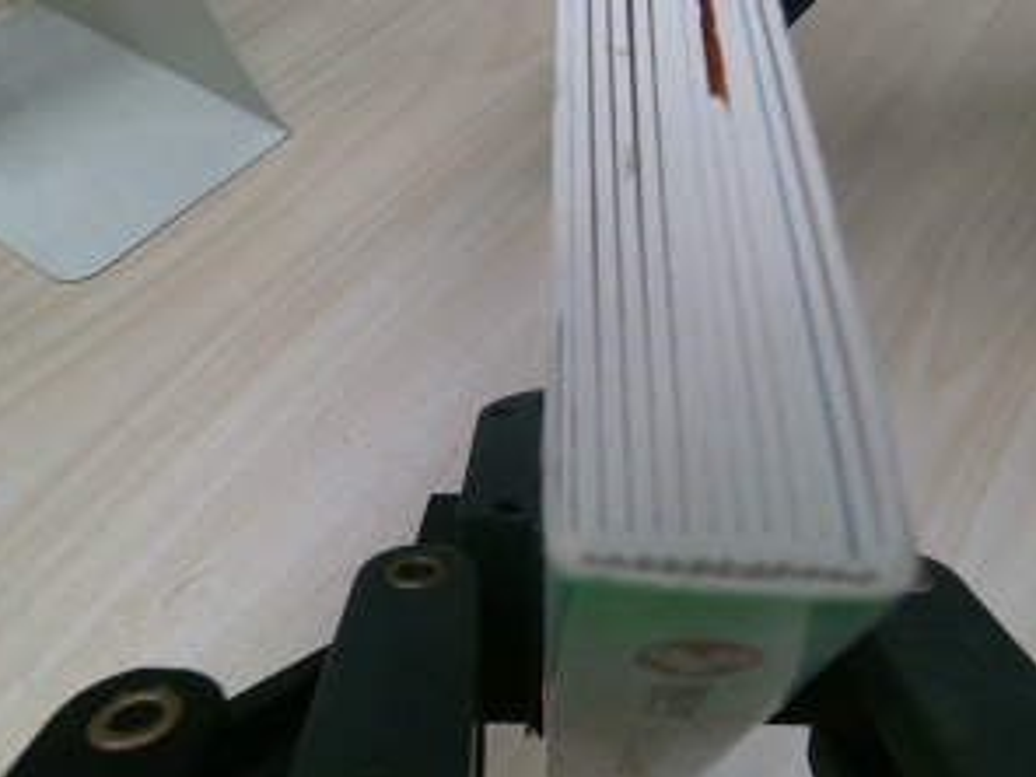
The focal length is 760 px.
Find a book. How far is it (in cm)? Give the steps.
Pixel: (726, 519)
Edge pixels: (549, 420), (885, 414)
Size in the image = sqrt((885 - 549)**2 + (420 - 414)**2) = 336 px
Real size ~ 2.2 cm
Depth = focal length * real size / size in the image = 760 * 2.2 / 336 = 5.0 cm
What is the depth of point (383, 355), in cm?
20.1
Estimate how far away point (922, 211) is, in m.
0.240
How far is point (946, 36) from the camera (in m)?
0.295
